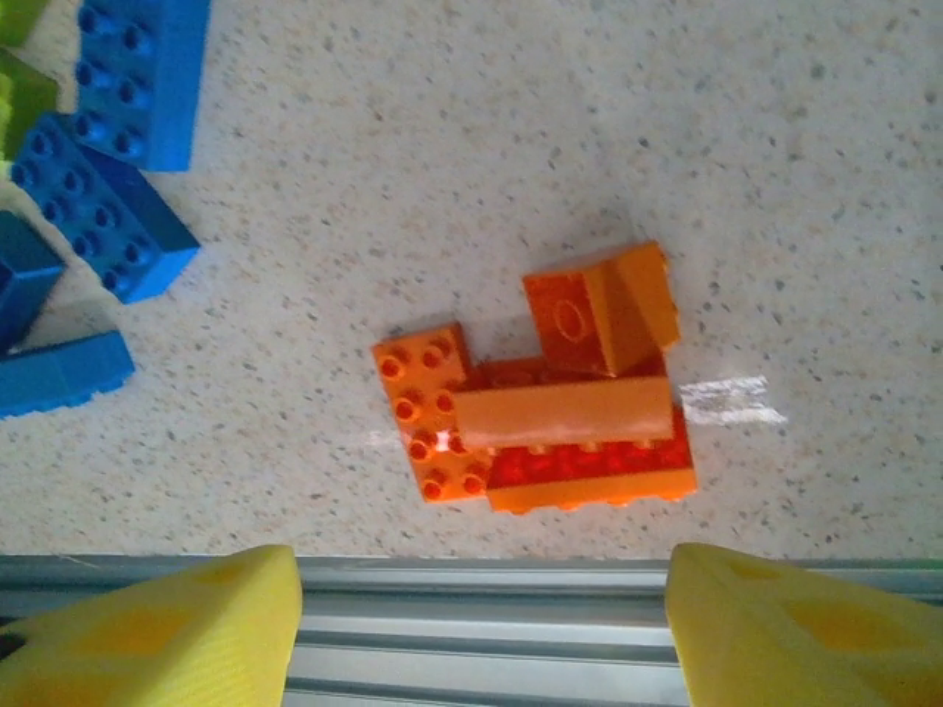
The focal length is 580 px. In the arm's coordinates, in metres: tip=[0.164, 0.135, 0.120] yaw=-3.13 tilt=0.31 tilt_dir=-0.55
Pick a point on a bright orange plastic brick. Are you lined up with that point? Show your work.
Bright orange plastic brick: pixel (423, 367)
Going straight down, the gripper lands at: (554, 399)
Error right in the image ≈ -0.047 m
Error up in the image ≈ 0.002 m
Image right, in the arm's axes = (cos(yaw), sin(yaw)) = (cos(-3.13), sin(-3.13)) = (-1.000, -0.012)
Image up, in the arm's axes = (-sin(yaw), cos(yaw)) = (0.012, -1.000)
Move = error right * image right + error up * image up = -0.047 * (-1.000, -0.012) + 0.002 * (0.012, -1.000) = (0.047, -0.001) m
Target = tip + move = (0.164, 0.135) + (0.047, -0.001) = (0.211, 0.134) m
Distance to move = sqrt(0.047^2 + (-0.001)^2) = 0.047 m
Lined up (within 0.02 m)? 0.047 >= 0.02, so no
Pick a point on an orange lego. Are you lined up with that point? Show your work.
Orange lego: pixel (604, 312)
Going straight down, the gripper lands at: (554, 399)
Error right in the image ≈ 0.012 m
Error up in the image ≈ 0.026 m
Image right, in the arm's axes = (cos(yaw), sin(yaw)) = (cos(-3.13), sin(-3.13)) = (-1.000, -0.012)
Image up, in the arm's axes = (-sin(yaw), cos(yaw)) = (0.012, -1.000)
Move = error right * image right + error up * image up = 0.012 * (-1.000, -0.012) + 0.026 * (0.012, -1.000) = (-0.012, -0.026) m
Target = tip + move = (0.164, 0.135) + (-0.012, -0.026) = (0.152, 0.109) m
Distance to move = sqrt((-0.012)^2 + (-0.026)^2) = 0.029 m
Lined up (within 0.02 m)? 0.029 >= 0.02, so no
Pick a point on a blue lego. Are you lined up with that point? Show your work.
Blue lego: pixel (115, 221)
Going straight down, the gripper lands at: (554, 399)
Error right in the image ≈ -0.157 m
Error up in the image ≈ 0.051 m
Image right, in the arm's axes = (cos(yaw), sin(yaw)) = (cos(-3.13), sin(-3.13)) = (-1.000, -0.012)
Image up, in the arm's axes = (-sin(yaw), cos(yaw)) = (0.012, -1.000)
Move = error right * image right + error up * image up = -0.157 * (-1.000, -0.012) + 0.051 * (0.012, -1.000) = (0.158, -0.049) m
Target = tip + move = (0.164, 0.135) + (0.158, -0.049) = (0.322, 0.086) m
Distance to move = sqrt(0.158^2 + (-0.049)^2) = 0.165 m
Lined up (within 0.02 m)? 0.165 >= 0.02, so no
